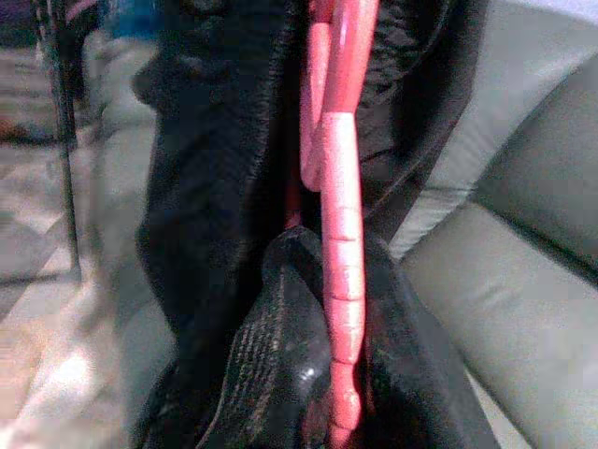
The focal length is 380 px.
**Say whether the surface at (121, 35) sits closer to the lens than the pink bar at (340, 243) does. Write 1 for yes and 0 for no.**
0

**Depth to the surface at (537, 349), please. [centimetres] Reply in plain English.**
The depth of the surface at (537, 349) is 52.6 centimetres.

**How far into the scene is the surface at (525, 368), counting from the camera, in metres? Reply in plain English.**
The distance from the camera to the surface at (525, 368) is 0.521 metres.

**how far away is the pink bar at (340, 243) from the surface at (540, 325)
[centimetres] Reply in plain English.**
The real-world distance between the surface at (540, 325) and the pink bar at (340, 243) is approximately 60.8 centimetres.

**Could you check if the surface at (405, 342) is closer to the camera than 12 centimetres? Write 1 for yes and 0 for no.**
1

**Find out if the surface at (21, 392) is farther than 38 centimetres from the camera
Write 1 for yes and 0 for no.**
1

